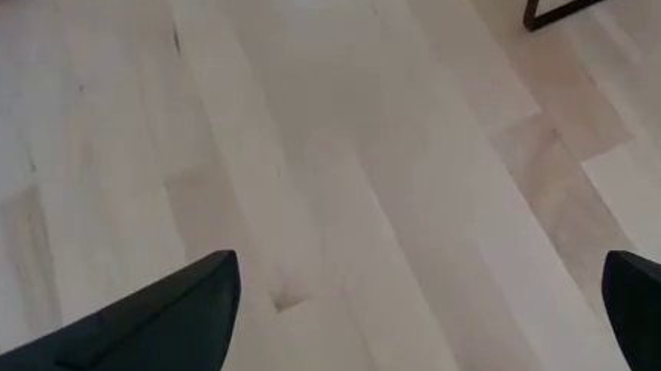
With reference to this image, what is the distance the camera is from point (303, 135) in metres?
0.387

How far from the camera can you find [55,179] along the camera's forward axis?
41.2cm

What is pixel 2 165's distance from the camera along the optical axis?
16.81 inches

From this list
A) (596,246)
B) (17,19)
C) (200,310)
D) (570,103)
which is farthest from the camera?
(17,19)

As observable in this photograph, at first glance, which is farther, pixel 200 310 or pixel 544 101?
pixel 544 101

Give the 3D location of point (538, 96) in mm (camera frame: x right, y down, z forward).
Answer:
(158, -67, 363)

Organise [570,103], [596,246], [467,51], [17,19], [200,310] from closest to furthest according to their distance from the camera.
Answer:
[200,310] < [596,246] < [570,103] < [467,51] < [17,19]

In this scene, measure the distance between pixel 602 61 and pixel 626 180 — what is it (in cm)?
10.0

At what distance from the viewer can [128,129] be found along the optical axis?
41.8 cm

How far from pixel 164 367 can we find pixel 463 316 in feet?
0.885

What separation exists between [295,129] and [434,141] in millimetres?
108

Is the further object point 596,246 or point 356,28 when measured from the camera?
point 356,28

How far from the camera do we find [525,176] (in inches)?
13.46

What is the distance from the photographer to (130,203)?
391 millimetres

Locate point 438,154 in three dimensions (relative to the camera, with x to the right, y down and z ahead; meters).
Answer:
(0.080, -0.023, 0.360)

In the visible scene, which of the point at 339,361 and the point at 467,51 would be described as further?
the point at 467,51

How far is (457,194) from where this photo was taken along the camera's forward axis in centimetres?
34.6

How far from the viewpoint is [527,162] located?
0.345 meters

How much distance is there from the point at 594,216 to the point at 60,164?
40.9cm

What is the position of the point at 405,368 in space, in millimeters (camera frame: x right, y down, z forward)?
(48, 117, 309)

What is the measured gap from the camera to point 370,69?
1.307 ft

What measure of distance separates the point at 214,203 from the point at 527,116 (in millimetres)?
243

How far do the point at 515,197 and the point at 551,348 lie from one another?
0.103m
